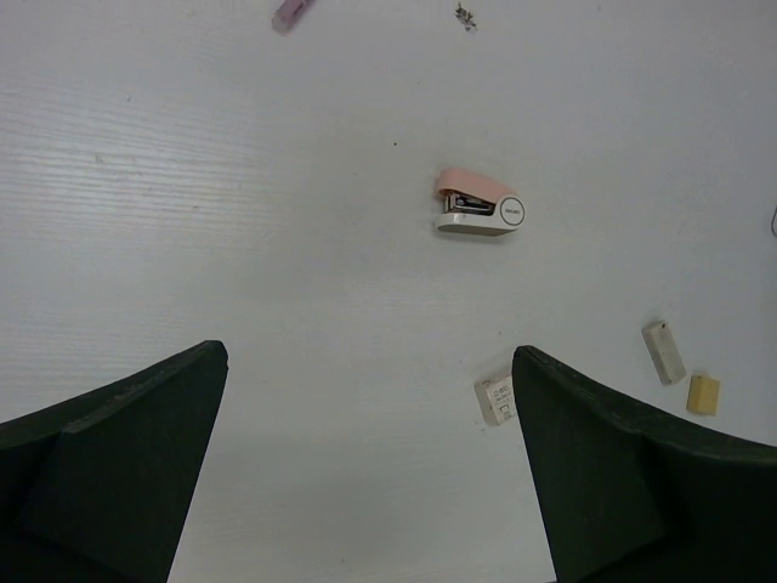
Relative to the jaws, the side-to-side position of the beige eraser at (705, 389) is 29 cm to the right.
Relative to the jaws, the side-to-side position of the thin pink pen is 6 cm to the left.
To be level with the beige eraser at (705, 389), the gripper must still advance 12 cm.
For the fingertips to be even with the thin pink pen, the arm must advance 26 cm.
